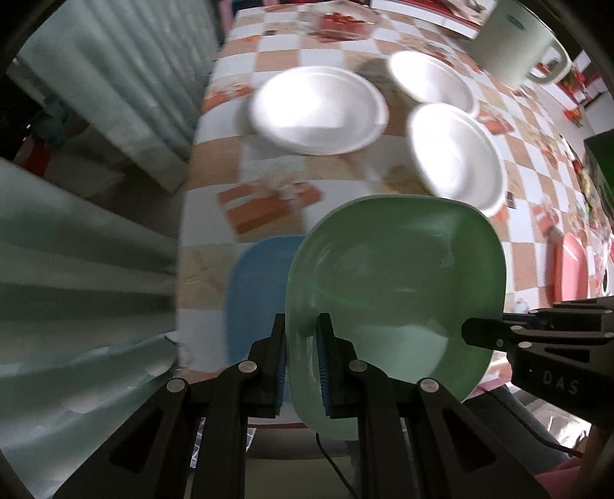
The green plate @ (395, 292) is at a depth of 14.9 cm.
From where the picture was taken, pixel (447, 253) is about 14.2 cm away.
The range from the camera to pixel (228, 288) is 25.8 cm.
Taking depth into account, the green plate @ (395, 292) and pixel (239, 297) are 17.2 cm apart.
The photo places pixel (169, 86) at a depth of 65.1 cm.
Between pixel (265, 387) and pixel (249, 272), the more distant from the lens is pixel (249, 272).
